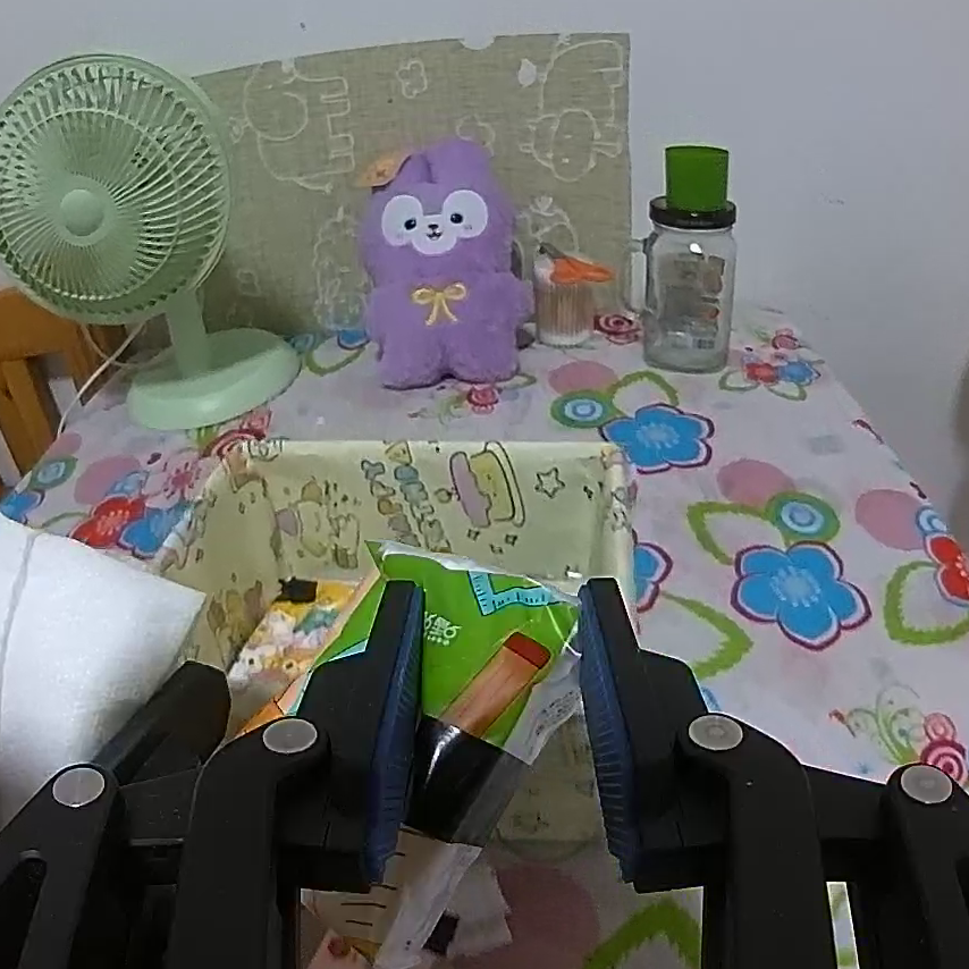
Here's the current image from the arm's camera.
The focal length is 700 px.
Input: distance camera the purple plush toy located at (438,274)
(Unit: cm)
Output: 55.6 cm
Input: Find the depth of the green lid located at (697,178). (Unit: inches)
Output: 19.6 in
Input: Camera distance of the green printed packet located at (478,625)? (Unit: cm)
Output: 11.3 cm
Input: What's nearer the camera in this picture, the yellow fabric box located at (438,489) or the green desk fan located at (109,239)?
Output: the yellow fabric box
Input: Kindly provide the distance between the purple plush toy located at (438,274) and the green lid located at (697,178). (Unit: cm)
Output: 21.9 cm
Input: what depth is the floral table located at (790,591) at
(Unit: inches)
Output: 14.0 in
